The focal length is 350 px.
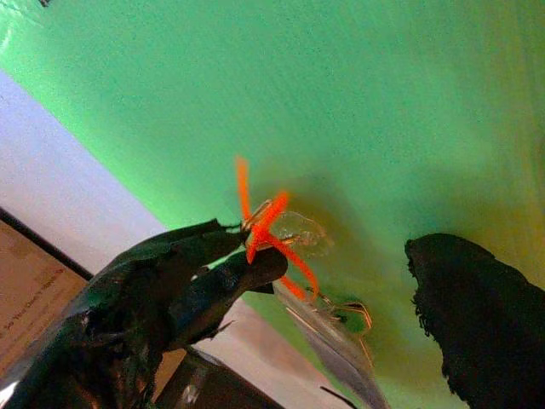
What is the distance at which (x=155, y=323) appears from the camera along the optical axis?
0.07 m

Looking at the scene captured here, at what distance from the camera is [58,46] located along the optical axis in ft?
0.40

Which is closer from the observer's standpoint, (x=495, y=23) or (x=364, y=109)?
(x=495, y=23)

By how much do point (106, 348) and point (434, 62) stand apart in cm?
8.1

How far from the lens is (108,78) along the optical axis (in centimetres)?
12.2

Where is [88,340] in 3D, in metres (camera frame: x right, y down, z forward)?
(-0.032, 0.024, 0.060)

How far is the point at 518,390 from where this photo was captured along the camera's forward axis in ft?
0.20

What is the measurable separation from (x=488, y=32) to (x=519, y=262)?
0.218ft

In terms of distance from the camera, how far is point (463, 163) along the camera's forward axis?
0.266 ft

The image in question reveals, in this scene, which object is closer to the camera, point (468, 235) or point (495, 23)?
point (495, 23)

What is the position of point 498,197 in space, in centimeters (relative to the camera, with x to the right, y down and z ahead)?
(5.6, -0.1, 8.4)

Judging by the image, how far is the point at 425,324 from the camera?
8.9 centimetres

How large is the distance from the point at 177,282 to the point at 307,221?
5.9cm

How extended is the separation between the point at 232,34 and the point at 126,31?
3.7 centimetres

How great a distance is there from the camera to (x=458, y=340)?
7.8 centimetres

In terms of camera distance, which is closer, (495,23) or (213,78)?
(495,23)

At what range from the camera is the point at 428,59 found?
67mm

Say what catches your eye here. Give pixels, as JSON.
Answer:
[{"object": "clear hook", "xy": [294, 231]}]
